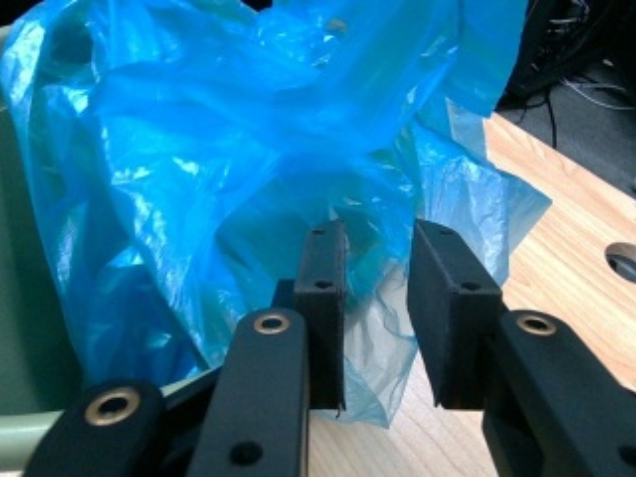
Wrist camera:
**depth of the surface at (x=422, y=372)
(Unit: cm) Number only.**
30.7

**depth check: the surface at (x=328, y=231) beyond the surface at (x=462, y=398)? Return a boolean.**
true

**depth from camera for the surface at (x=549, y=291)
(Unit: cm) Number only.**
35.8

